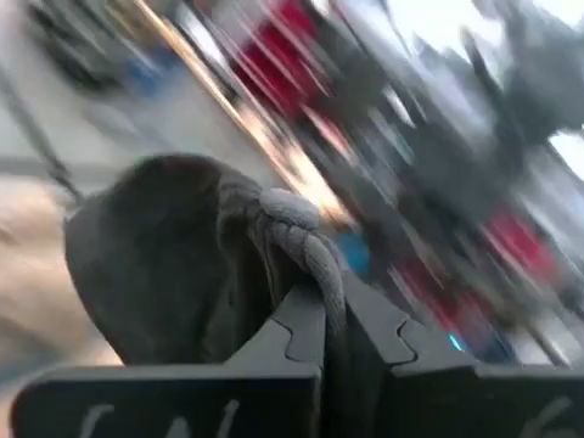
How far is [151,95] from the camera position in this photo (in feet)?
9.650

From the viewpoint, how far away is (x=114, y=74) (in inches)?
120.19

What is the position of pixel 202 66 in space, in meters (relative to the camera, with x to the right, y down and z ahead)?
(-0.583, -0.993, 2.565)

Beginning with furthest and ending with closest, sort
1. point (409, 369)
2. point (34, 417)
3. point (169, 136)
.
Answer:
point (169, 136) → point (409, 369) → point (34, 417)

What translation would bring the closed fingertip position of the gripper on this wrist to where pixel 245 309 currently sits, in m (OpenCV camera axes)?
(-0.025, 0.009, 0.016)

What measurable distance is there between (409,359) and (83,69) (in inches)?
132.04

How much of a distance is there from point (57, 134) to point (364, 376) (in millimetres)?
2653

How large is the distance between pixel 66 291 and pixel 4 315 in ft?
0.158

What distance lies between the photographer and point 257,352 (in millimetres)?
63

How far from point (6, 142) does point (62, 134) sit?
422mm

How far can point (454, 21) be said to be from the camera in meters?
2.354

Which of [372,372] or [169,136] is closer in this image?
[372,372]

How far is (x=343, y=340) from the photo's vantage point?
0.275 ft

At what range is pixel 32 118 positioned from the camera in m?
2.210

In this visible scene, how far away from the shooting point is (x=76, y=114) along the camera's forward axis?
2.563 m

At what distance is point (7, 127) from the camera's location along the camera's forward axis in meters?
2.008

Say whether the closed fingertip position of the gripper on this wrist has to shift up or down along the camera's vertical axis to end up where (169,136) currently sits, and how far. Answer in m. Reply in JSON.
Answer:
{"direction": "up", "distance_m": 0.725}

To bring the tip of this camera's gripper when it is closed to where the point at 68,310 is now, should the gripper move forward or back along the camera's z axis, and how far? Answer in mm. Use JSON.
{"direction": "forward", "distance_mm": 241}

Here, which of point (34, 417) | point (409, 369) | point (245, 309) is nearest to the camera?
point (34, 417)

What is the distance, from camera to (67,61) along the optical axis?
2711mm

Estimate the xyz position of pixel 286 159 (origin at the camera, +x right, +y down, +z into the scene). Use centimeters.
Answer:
(-3.3, -34.7, 232.9)

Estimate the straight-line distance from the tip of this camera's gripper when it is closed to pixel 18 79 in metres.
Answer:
2.949

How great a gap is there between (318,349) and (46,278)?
347 mm

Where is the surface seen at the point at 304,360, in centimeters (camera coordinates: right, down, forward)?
(0.2, 2.2, 6.1)

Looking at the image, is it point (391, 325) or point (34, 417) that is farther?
point (391, 325)

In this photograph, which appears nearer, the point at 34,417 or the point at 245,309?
the point at 34,417

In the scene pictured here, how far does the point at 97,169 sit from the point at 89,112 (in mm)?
653
